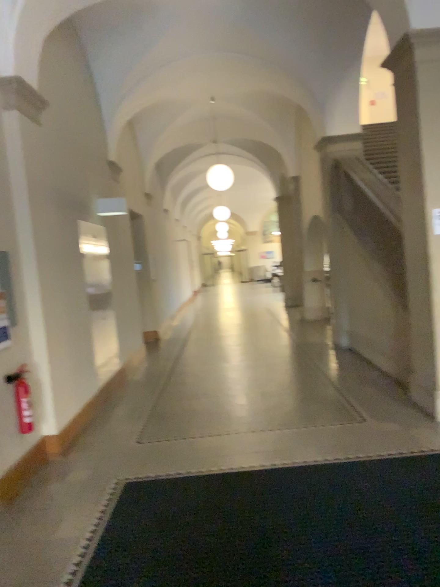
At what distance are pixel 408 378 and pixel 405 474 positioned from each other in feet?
6.06

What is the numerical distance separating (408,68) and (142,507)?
4073mm

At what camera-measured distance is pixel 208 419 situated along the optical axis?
473 centimetres

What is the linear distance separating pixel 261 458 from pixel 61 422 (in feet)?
6.28

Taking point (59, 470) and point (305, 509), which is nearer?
point (305, 509)

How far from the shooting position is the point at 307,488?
3.21 m

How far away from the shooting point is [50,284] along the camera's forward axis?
4418mm

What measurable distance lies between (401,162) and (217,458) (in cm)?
309

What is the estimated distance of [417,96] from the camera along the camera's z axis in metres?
4.11

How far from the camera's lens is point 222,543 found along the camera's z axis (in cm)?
269

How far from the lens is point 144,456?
4023mm

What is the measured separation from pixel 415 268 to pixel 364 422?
1.47 m

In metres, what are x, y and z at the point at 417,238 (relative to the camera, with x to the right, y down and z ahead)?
(1.78, -0.44, 4.36)

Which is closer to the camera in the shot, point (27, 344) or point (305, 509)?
point (305, 509)

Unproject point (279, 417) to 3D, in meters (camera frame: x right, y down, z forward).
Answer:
(0.58, 1.24, 4.61)

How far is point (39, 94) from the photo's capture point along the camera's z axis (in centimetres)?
447

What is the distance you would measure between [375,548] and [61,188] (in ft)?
13.5

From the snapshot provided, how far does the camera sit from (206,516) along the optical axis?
3.00 meters

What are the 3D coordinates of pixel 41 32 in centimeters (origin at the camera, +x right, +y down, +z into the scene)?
(-163, -234, 444)

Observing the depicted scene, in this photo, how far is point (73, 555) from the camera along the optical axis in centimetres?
270
